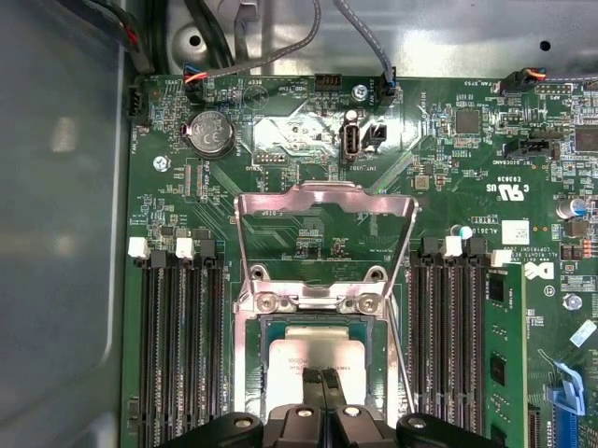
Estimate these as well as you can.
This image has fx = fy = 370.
The picture puts the spot at 481,58 at a depth of 0.192 meters.
The distance between the lens and the spot at 147,219 is 0.175 meters.
A straight line from the cpu cover located at 322,196 to the spot at 200,68 would be 0.120 meters long.
From where the picture was taken, the spot at 506,84 is about 0.173 meters away.
From where the picture was taken, the cpu cover located at 322,196 is about 0.119 meters away.
The range from the camera to the spot at 295,293 is 0.168 meters.
The spot at 506,84 lies at a distance from the spot at 465,139 of about 0.032 meters.
The depth of the spot at 449,38 is 0.193 meters.
